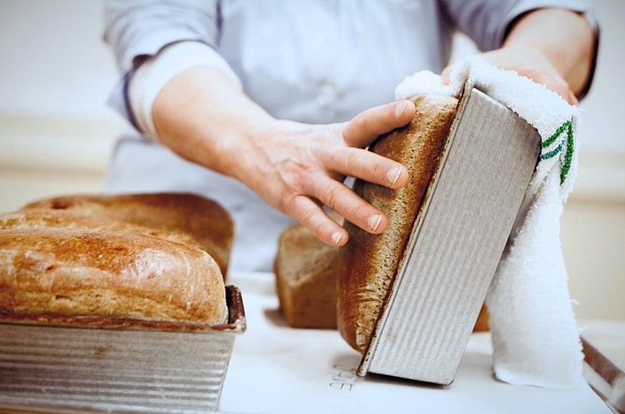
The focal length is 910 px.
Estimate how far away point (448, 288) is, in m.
0.839
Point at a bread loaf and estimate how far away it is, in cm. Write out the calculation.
Pixel: (401, 213)
Endpoints: (344, 338), (436, 96)
Apparent size = √((436 - 344)² + (338 - 96)²) = 259 px
Physical size ≈ 23.8 cm
Distance from the camera = focal length · physical size / apparent size = 910 · 23.8 / 259 = 83.6 cm
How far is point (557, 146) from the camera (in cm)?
80.5
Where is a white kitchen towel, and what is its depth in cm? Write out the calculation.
Pixel: (533, 236)
Endpoints: (507, 72), (549, 385)
Apparent size = √((549 - 507)² + (385 - 72)²) = 316 px
Physical size ≈ 29.9 cm
Distance from the camera = focal length · physical size / apparent size = 910 · 29.9 / 316 = 86.1 cm
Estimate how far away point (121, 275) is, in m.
0.724
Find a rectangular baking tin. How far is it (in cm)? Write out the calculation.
Pixel: (456, 242)
Endpoints: (403, 377), (505, 107)
Apparent size = √((505 - 403)² + (377 - 107)²) = 289 px
Physical size ≈ 26.2 cm
Distance from the camera = focal length · physical size / apparent size = 910 · 26.2 / 289 = 82.5 cm
